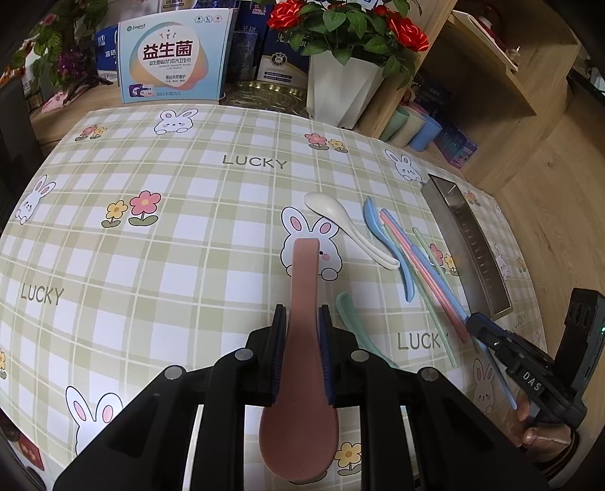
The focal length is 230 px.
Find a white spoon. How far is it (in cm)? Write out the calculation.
Location: (324, 205)
Edges: (309, 192), (399, 265)
Size in pixels = √((399 - 309)² + (265 - 192)²) = 116 px
Physical size ≈ 14.9 cm
Distance from the camera = focal length · physical size / size in pixels = 230 · 14.9 / 116 = 29.5 cm
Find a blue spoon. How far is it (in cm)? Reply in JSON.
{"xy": [370, 212], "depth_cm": 30.0}
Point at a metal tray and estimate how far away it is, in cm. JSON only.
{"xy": [490, 287], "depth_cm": 31.7}
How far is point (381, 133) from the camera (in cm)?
48.2
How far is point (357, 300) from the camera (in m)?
0.25
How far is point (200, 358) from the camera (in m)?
0.17
